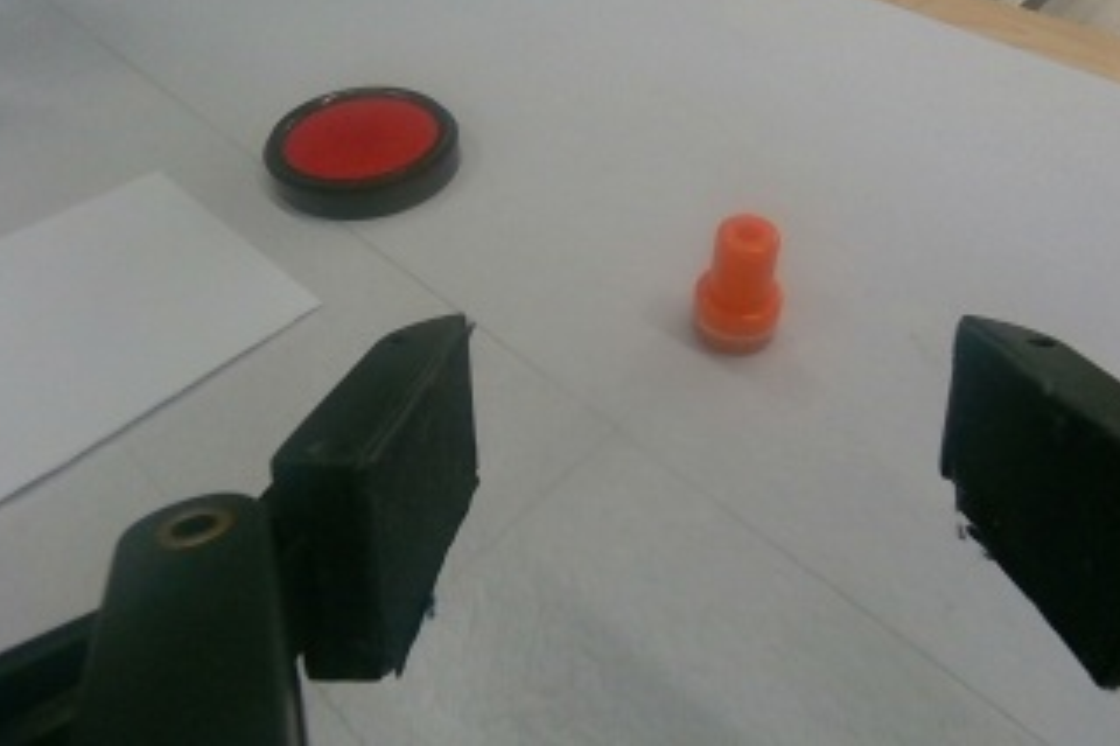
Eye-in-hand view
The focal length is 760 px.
Q1. Not the length, the width: how wide is the orange cap? Answer in meters. Number only.
A1. 0.023

Q2. Longest visible extent of the orange cap? Answer in meters. Number only.
A2. 0.040

Q3. Estimate how far the orange cap at <740, 295> lies from the paper at <68, 323> in the physical scene. Answer in meters. Number only.
A3. 0.202

